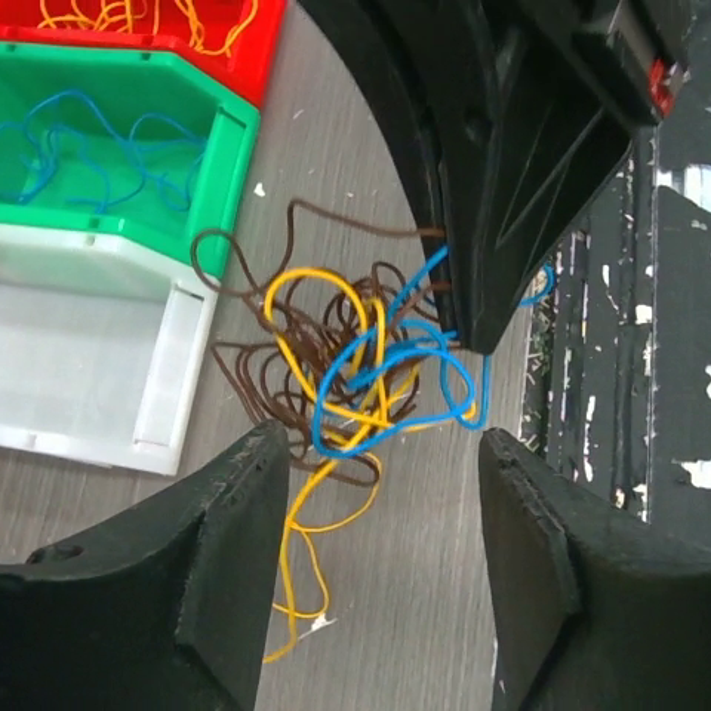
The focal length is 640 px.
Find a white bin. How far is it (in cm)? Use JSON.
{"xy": [27, 336], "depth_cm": 42.1}
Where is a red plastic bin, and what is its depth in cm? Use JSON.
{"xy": [236, 73], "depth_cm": 41.1}
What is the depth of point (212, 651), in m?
0.086
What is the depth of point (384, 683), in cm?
34.9
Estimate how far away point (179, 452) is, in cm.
36.5
